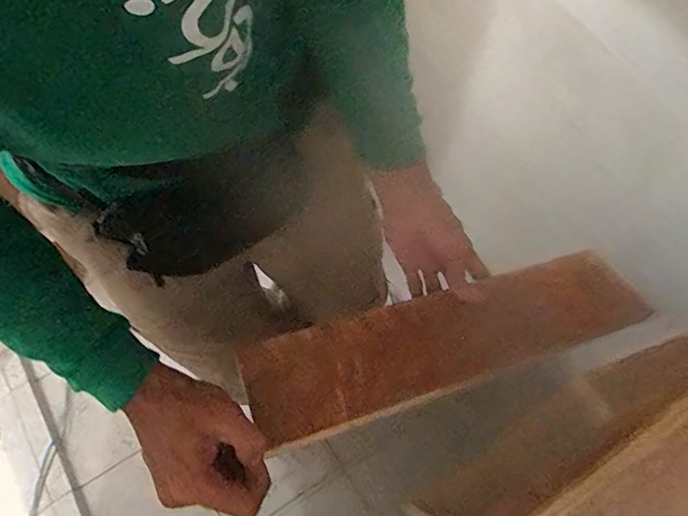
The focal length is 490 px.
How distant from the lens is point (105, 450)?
121.1cm

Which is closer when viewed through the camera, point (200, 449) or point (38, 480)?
point (200, 449)

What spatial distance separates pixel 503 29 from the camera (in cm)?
77.1

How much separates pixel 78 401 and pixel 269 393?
1034mm

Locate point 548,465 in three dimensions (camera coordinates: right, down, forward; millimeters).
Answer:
(414, 420, 992)

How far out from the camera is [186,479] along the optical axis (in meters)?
0.37

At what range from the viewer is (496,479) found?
1.03 m

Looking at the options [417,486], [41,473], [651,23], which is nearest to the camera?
[651,23]

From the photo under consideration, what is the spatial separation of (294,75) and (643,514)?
1.493ft

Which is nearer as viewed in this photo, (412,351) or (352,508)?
(412,351)

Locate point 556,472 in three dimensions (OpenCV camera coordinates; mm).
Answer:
(423, 428, 978)

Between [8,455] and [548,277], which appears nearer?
[548,277]

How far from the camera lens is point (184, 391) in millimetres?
412

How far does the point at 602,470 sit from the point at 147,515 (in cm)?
112.5

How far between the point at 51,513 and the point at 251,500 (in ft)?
3.41

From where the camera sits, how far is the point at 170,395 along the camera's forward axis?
15.94 inches

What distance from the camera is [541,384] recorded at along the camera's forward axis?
1.04 metres

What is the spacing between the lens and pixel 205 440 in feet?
1.29

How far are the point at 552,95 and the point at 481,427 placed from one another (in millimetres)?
709

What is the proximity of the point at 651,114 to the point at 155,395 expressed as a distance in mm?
688

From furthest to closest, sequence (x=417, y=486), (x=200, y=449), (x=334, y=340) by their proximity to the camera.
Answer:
(x=417, y=486) > (x=334, y=340) > (x=200, y=449)

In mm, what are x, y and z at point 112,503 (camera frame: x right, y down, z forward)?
(-550, 585, 1167)

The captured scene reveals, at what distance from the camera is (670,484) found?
14.88 inches
